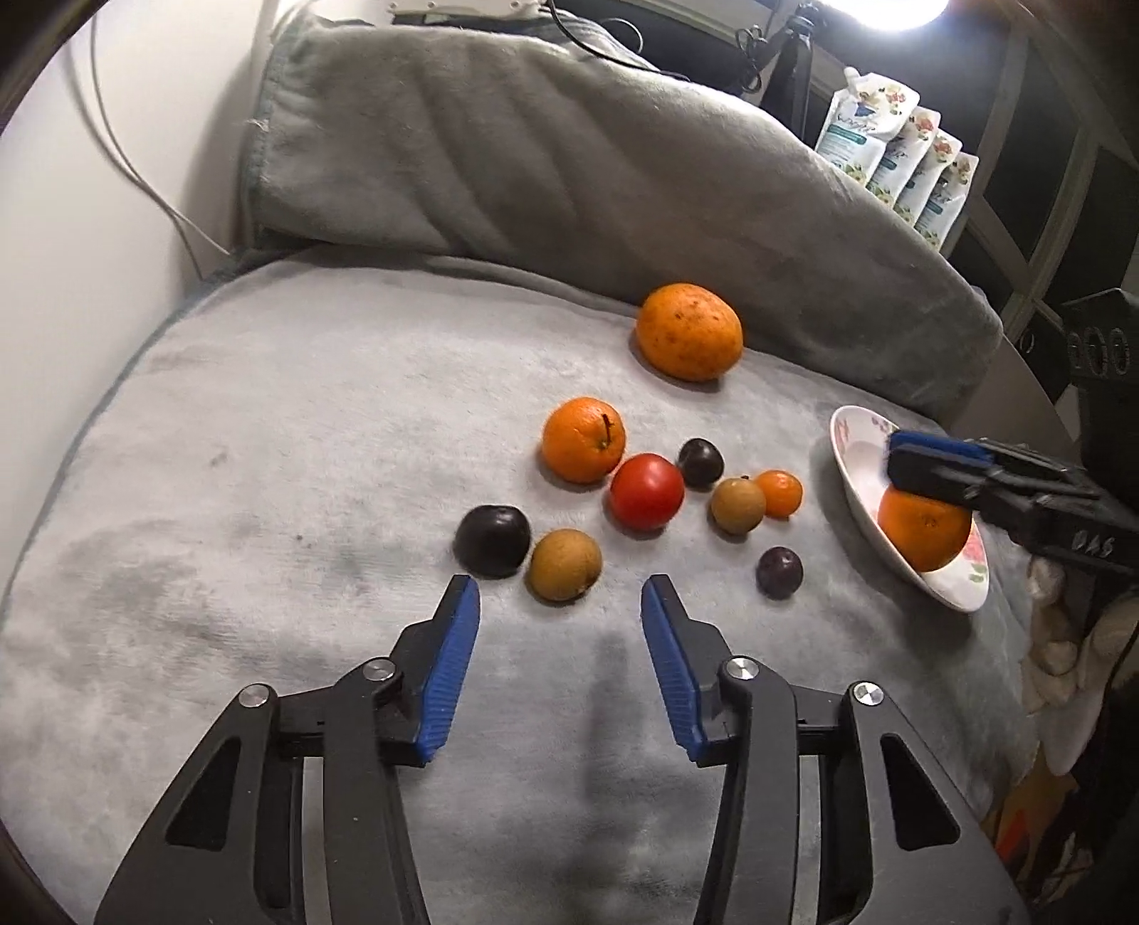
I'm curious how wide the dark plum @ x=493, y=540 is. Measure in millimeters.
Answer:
I'd say 28 mm.
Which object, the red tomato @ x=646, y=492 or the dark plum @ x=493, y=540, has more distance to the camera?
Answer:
The red tomato is deeper.
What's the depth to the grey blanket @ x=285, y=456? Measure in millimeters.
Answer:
That's 155 mm.
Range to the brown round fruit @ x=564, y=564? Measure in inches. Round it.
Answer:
It's about 6 in away.
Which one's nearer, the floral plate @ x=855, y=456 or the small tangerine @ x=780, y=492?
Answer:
Should be the small tangerine.
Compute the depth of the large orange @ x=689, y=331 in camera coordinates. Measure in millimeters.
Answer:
Maybe 248 mm.
